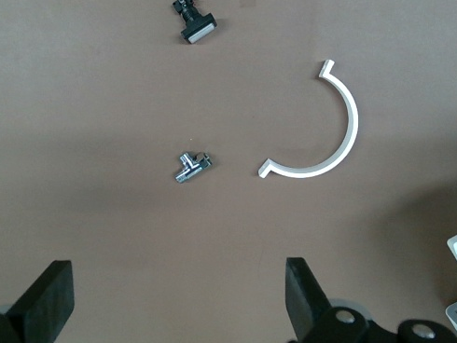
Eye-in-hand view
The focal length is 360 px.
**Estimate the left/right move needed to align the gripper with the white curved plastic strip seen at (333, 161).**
19.7 cm right, roughly.

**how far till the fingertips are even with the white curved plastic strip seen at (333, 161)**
Roughly 35.9 cm ahead of the tips.

